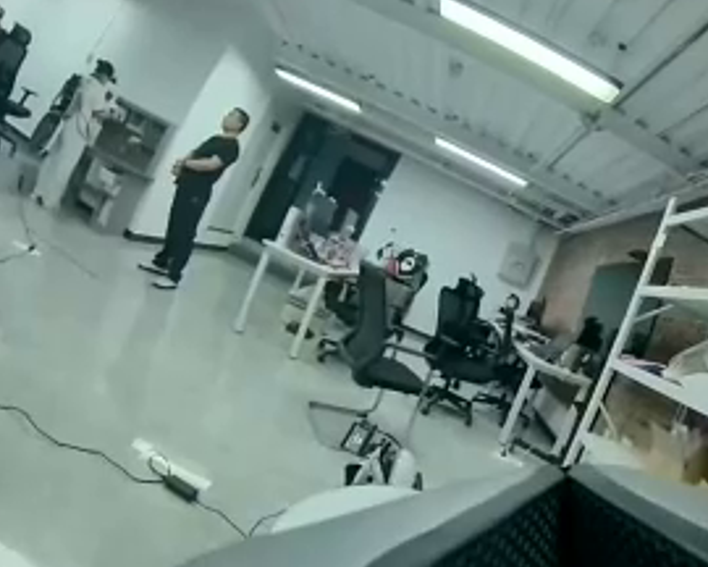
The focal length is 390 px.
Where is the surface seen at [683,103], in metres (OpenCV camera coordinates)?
(2.017, -1.235, 1.801)

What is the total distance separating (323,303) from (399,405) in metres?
1.385

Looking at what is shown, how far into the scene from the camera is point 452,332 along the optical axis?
3.244 metres

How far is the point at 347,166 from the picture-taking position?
4870 millimetres

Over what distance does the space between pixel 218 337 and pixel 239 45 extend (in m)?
3.216

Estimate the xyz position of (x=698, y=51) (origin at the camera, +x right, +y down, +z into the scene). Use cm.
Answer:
(171.5, -132.8, 136.6)

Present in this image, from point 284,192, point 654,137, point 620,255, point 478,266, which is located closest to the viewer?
point 654,137

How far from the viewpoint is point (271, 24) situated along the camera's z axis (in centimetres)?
425.7

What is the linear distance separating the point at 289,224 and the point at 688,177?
3.154 m

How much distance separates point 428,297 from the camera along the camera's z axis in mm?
4555

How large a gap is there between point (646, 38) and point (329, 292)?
11.033 ft

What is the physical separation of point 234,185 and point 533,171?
12.277ft

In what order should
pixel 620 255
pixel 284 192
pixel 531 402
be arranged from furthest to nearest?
1. pixel 284 192
2. pixel 531 402
3. pixel 620 255

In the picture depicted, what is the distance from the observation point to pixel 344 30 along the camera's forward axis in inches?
142.14

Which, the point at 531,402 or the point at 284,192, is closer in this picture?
the point at 531,402

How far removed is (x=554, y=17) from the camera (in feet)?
6.271

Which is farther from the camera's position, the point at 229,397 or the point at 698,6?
the point at 229,397

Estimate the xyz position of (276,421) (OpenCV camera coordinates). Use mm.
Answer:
(-420, 693, 2150)

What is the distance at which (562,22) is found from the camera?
1903 millimetres

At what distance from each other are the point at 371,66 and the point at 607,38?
109.95 inches

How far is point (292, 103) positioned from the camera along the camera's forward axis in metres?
5.222

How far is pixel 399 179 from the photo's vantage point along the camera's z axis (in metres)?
4.603

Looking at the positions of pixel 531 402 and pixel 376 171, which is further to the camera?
pixel 376 171
